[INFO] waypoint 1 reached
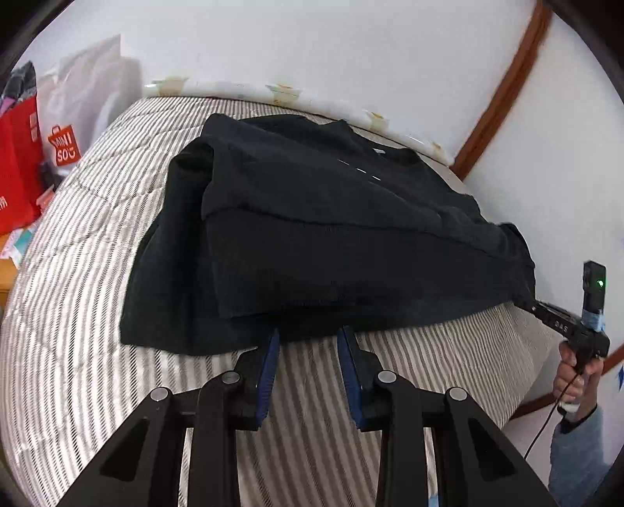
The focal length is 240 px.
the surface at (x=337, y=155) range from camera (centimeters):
32.7
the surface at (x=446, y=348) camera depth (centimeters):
18.3
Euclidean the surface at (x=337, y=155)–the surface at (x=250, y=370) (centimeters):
32.6
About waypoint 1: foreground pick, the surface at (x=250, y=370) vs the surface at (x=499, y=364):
surface at (x=250, y=370)
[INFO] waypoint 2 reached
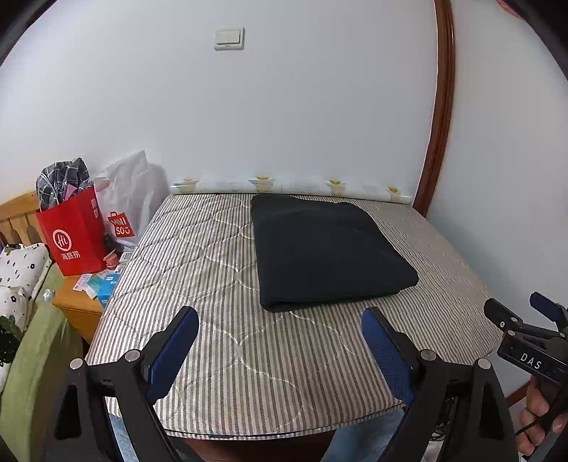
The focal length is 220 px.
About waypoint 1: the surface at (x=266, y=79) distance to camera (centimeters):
40.7
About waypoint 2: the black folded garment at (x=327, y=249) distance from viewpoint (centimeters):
40.5
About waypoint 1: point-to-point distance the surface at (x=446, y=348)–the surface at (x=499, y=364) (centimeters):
10.4
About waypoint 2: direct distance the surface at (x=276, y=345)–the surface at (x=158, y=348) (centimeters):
25.8
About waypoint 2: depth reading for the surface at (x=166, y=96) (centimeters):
55.1
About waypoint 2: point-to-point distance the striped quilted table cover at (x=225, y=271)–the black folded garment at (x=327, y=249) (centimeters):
19.6
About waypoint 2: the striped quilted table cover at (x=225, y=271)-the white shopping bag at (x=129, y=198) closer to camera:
striped quilted table cover
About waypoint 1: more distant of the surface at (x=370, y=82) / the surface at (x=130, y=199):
surface at (x=370, y=82)
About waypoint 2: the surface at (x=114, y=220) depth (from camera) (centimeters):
58.6
